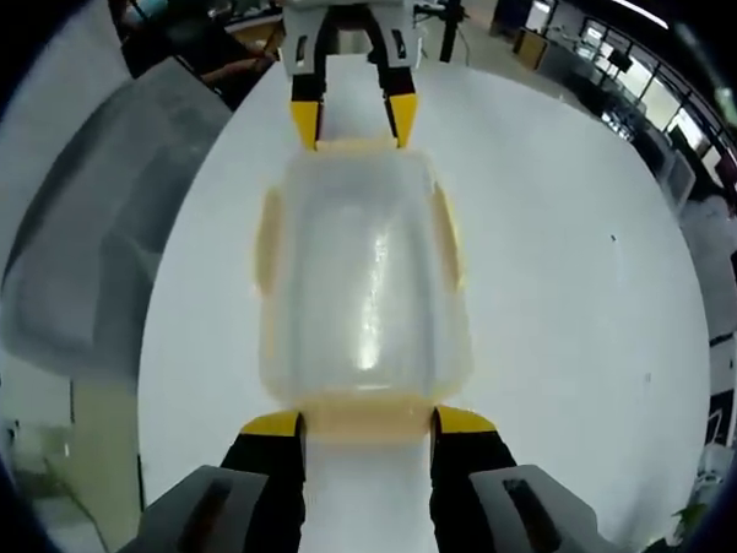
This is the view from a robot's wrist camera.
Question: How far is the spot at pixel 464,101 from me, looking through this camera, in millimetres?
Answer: 353 mm

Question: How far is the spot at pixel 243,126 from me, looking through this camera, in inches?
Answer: 12.0 in

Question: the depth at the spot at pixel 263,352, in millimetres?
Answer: 184 mm

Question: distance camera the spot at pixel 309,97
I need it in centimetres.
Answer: 15.3 cm

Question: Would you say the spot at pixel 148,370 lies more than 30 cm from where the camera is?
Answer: no

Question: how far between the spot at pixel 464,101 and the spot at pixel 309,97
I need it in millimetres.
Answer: 337 mm

